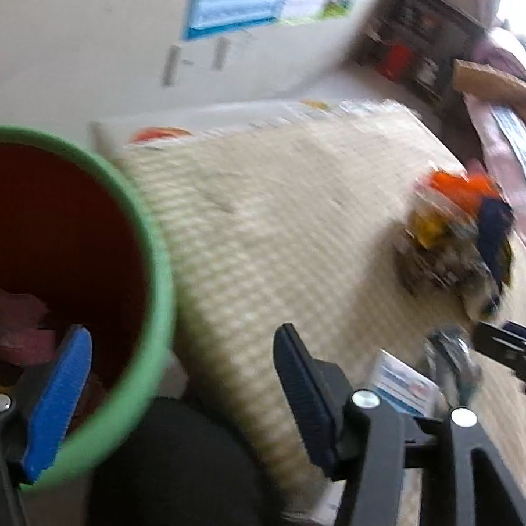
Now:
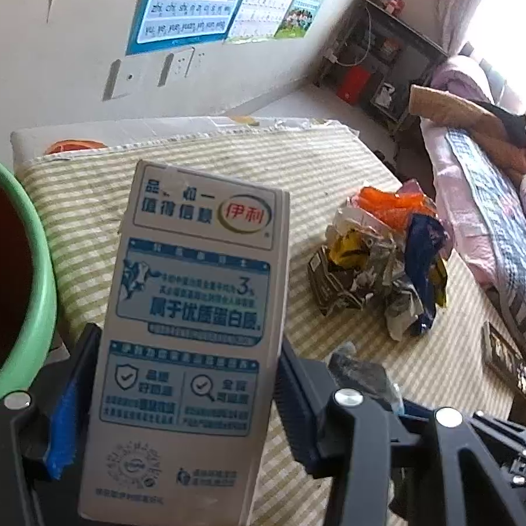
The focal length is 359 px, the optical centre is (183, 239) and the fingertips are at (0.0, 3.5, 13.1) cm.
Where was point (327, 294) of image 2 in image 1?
[416, 276]
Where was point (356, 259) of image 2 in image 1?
[443, 242]
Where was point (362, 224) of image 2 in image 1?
[441, 207]
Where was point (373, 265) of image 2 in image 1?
[454, 247]
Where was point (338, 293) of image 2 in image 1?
[426, 275]
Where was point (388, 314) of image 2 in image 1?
[465, 295]
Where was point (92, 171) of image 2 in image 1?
[183, 159]
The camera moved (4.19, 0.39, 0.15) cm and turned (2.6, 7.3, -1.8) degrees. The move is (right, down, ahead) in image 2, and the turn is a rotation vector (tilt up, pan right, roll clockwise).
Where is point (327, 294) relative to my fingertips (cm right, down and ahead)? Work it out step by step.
Same point in image 1: (416, 276)
Lens distortion: too large to triangulate
Depth ≈ 26.1 cm
Right of the camera ≈ 11.1 cm
Down from the camera ≈ 4.3 cm
From the fingertips = (right, down, depth) - fingertips = (11.1, 4.3, 26.1) - (0.0, 3.5, 13.1) = (11.1, 0.8, 13.0) cm
Between the fingers? no
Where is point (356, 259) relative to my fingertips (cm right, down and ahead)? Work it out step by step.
Same point in image 1: (443, 242)
Lens distortion: too large to triangulate
Depth ≈ 26.7 cm
Right of the camera ≈ 14.0 cm
Down from the camera ≈ 1.6 cm
From the fingertips = (right, down, depth) - fingertips = (14.0, 1.6, 26.7) - (0.0, 3.5, 13.1) = (14.0, -1.9, 13.6) cm
Between the fingers? no
